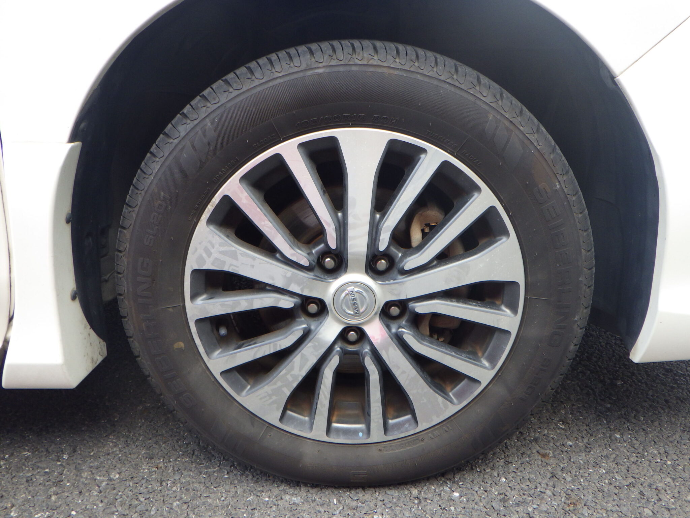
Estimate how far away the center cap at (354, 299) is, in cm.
72.5
